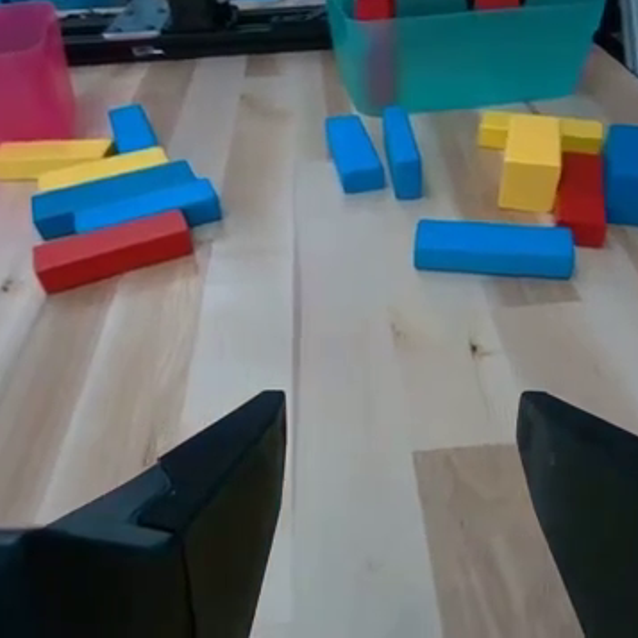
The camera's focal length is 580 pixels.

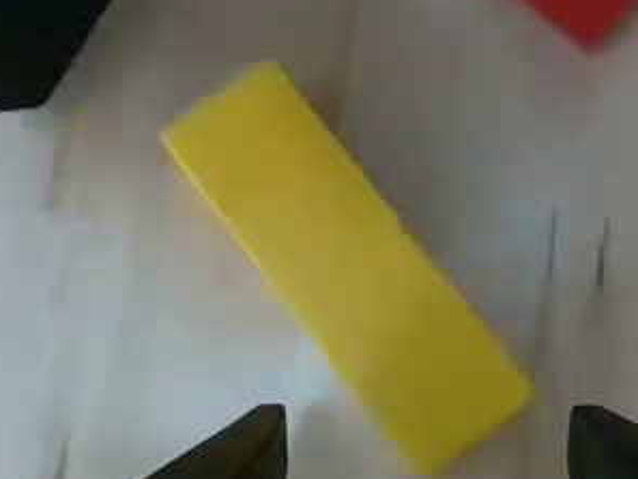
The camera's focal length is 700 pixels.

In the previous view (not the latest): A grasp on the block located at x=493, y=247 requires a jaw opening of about 2.5 cm.
